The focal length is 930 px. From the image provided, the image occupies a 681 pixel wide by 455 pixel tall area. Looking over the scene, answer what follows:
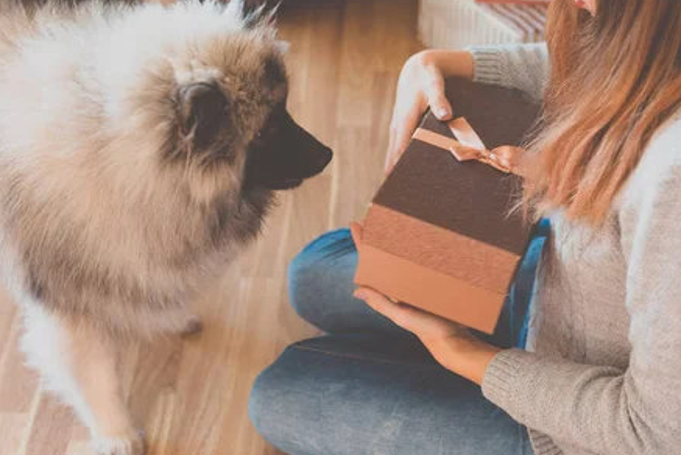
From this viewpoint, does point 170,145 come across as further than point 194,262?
No

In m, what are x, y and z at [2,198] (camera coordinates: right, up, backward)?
(-0.44, 0.04, -1.20)

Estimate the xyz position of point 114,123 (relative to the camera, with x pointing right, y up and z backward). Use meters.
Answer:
(-0.27, 0.12, -1.09)

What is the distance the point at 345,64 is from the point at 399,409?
1.11 meters

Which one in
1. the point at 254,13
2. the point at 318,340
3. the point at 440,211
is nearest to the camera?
the point at 440,211

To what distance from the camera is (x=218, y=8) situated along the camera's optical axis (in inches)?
48.1

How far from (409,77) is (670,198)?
1.72ft

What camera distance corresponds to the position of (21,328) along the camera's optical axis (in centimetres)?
168

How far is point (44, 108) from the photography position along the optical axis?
3.71 feet

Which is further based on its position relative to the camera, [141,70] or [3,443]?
[3,443]

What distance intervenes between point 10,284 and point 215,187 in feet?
1.34

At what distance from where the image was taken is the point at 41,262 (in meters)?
1.25

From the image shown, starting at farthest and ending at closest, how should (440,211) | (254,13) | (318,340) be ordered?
(318,340), (254,13), (440,211)

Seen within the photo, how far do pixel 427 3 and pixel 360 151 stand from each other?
0.43 m

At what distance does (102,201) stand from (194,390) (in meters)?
0.55

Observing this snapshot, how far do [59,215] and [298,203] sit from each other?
76 centimetres

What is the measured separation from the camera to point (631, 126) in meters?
0.90

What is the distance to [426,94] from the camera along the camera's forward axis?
1.23 metres

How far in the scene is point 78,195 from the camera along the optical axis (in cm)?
115

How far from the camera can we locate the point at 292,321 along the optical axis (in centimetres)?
169

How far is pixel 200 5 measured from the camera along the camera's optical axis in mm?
1211

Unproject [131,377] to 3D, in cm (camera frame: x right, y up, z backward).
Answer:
(-36, -26, -161)

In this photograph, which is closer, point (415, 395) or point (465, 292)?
point (465, 292)
